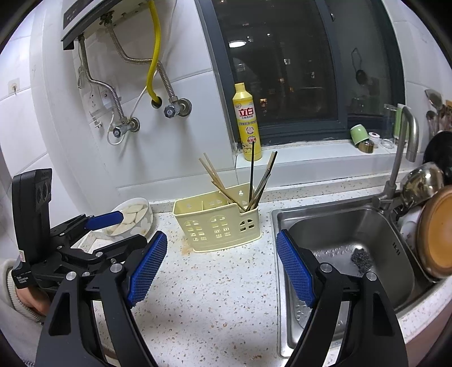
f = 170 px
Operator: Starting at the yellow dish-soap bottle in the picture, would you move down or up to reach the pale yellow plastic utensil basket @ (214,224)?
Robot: down
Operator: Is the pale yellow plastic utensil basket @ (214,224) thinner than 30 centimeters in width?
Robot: Yep.
